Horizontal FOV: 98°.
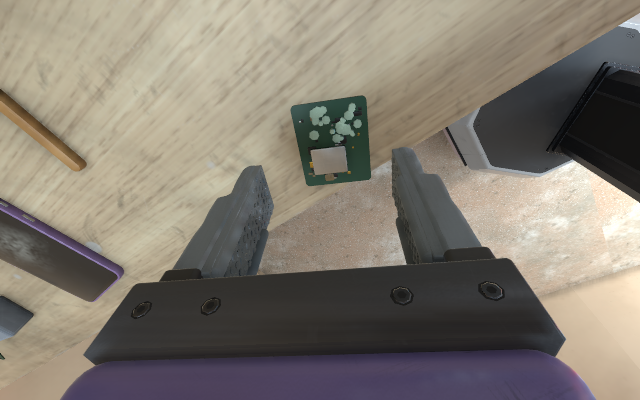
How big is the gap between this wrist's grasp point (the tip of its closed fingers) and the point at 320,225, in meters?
1.228

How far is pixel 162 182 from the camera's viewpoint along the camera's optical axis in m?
0.216

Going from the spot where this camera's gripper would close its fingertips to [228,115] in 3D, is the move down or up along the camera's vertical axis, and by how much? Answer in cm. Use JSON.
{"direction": "up", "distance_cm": 4.4}

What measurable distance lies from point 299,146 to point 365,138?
0.045 meters

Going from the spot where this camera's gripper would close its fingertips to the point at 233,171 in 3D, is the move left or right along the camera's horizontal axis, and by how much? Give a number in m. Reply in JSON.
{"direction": "left", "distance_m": 0.069}

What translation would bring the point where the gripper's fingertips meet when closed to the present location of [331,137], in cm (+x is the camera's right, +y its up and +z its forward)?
(0.3, 3.1, 3.4)

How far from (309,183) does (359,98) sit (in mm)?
70

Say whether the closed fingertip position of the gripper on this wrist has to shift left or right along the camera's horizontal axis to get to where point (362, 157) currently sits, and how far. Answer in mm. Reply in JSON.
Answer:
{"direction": "right", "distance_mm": 25}

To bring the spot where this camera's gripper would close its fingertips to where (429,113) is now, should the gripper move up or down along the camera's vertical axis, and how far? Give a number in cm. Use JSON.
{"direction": "up", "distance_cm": 4.3}

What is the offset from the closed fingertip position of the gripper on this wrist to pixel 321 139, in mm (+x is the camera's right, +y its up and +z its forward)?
(-4, 30, 35)

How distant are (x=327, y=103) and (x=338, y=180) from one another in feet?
0.184

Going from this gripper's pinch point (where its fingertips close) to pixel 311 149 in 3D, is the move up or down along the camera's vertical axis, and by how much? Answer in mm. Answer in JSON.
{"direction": "up", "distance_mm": 23}

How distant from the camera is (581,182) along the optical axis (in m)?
1.168

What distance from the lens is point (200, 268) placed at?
9.0 centimetres

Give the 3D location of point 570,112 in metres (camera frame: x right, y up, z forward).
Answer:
(0.694, 0.243, 0.773)

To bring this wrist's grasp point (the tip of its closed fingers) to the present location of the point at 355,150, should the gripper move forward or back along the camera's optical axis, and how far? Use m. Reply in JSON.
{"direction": "forward", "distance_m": 0.038}

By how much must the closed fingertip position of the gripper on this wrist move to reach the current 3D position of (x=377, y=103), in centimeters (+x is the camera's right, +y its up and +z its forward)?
(3.1, 4.9, 2.1)

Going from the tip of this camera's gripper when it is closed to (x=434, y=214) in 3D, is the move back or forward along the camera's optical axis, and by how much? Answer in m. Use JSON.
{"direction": "back", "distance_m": 0.060}

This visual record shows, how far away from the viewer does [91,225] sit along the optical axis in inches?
9.66

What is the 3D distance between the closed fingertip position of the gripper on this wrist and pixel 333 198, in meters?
1.127
